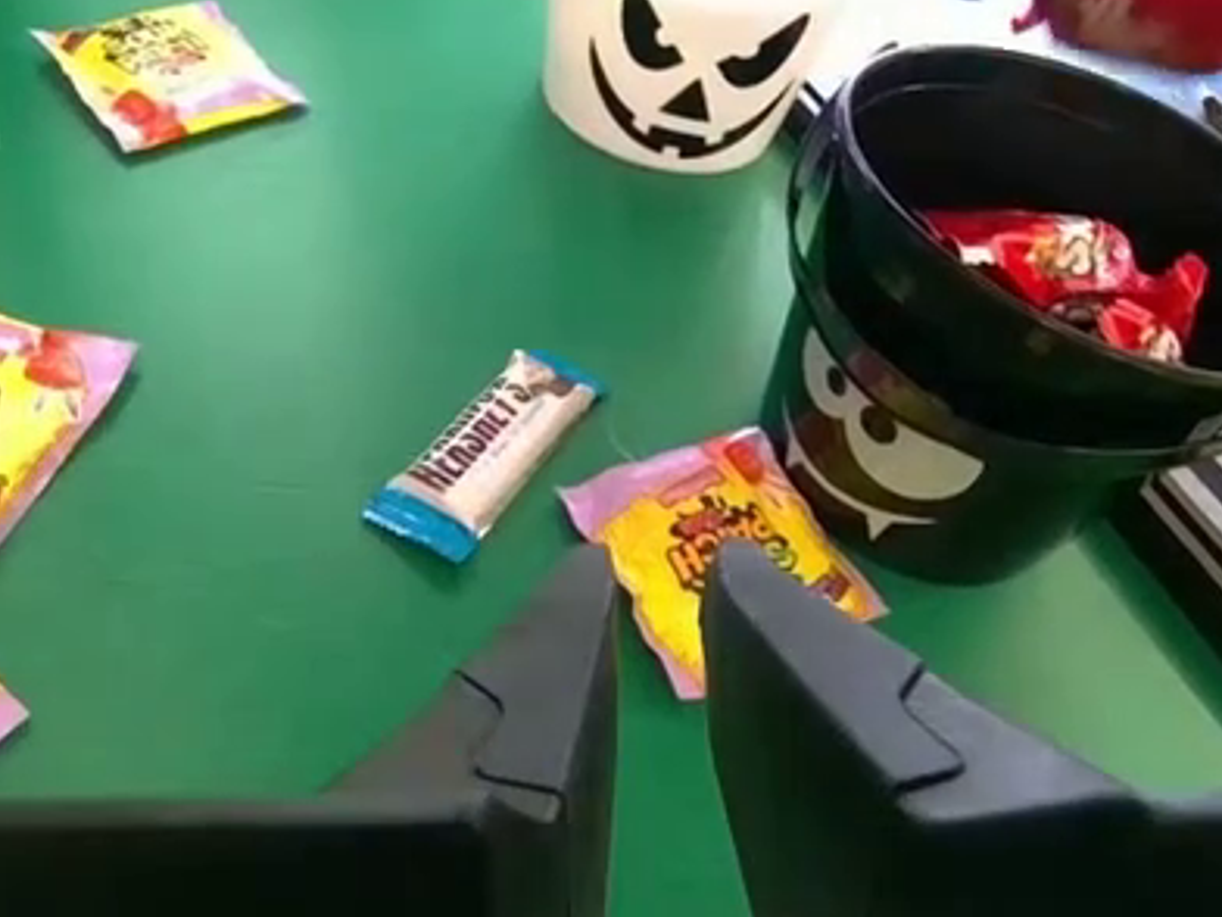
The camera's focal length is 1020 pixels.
Estimate how far the bar seen at (x=487, y=450) lies from the white bucket seen at (x=696, y=23) in the physical scene. In m, please. Leave out the unit. Answer: 0.191
Quick one: depth of the bar seen at (x=487, y=450) (m)? Leave out the unit. Answer: 0.315
Check whether the width of the bar seen at (x=487, y=450) is under 0.058 m. Reply YES or NO. Answer: YES
